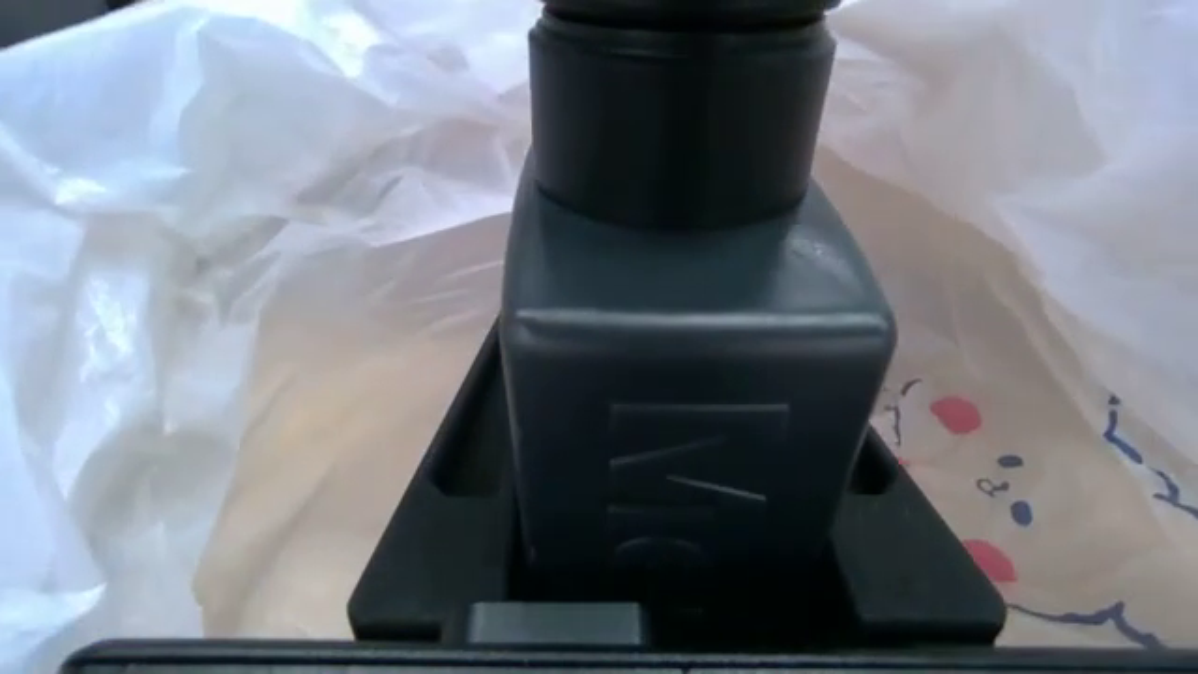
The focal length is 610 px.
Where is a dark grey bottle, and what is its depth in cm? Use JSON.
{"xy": [697, 321], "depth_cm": 5.5}
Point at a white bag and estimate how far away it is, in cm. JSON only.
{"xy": [259, 148], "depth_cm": 12.2}
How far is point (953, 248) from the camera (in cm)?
16.9
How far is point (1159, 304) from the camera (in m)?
0.139
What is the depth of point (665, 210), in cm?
6.4
